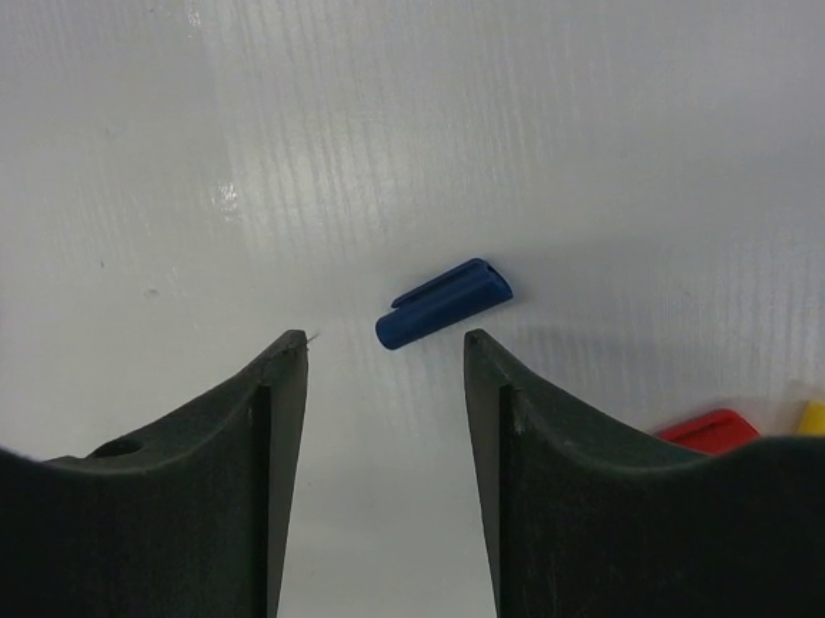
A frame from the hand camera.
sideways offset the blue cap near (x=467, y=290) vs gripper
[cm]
right by 2.3
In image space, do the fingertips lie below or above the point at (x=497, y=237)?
below
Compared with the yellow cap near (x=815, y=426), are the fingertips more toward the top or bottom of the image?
top
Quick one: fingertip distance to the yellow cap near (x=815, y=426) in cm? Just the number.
11.1
